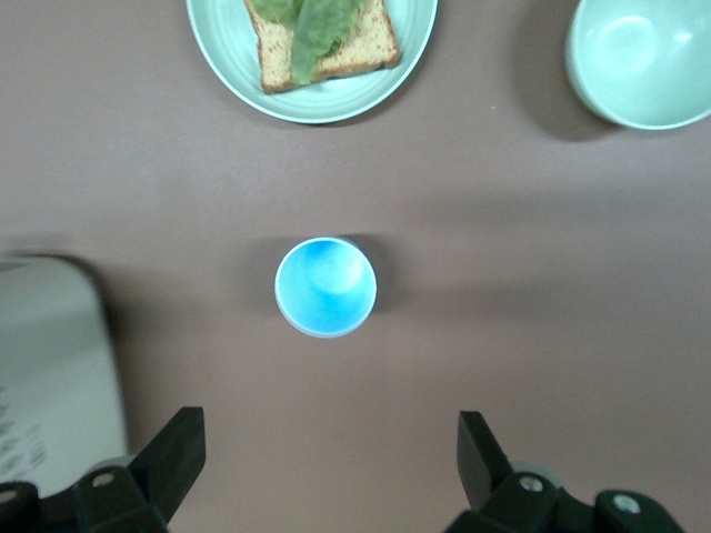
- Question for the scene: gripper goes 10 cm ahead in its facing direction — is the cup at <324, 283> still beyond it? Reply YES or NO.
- YES
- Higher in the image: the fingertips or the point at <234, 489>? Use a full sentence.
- In the image, the fingertips appear higher than the point at <234, 489>.
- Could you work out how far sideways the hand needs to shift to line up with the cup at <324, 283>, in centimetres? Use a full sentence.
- The lateral move that lines the hand up with the cup at <324, 283> is 2.2 cm to the left.
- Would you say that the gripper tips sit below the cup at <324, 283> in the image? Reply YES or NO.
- YES.
